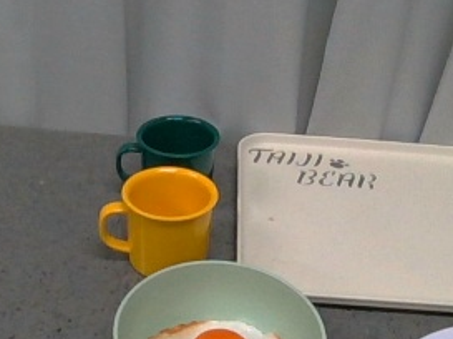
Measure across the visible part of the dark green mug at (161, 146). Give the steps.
Real span ≈ 9.0 cm
Edge pixels: (120, 149), (218, 143)
Apparent span = √((218 - 120)² + (149 - 143)²) = 98 px
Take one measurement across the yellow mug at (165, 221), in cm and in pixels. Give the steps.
Real span ≈ 8.7 cm
Edge pixels: (102, 209), (210, 230)
Apparent span = √((210 - 102)² + (230 - 209)²) = 110 px
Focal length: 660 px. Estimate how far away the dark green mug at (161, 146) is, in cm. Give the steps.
Distance from the camera = focal length · real span / apparent span = 660 · 9.0 / 98 = 60.6 cm
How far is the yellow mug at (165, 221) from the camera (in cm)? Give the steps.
Distance from the camera = focal length · real span / apparent span = 660 · 8.7 / 110 = 52.2 cm
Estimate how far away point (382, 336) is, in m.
0.508
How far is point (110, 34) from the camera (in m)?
0.691
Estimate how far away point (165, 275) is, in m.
0.463
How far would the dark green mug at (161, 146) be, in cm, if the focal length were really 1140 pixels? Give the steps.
Distance from the camera = focal length · real span / apparent span = 1140 · 9.0 / 98 = 104.7 cm
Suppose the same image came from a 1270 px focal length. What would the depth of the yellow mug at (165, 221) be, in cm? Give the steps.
Distance from the camera = focal length · real span / apparent span = 1270 · 8.7 / 110 = 100.4 cm
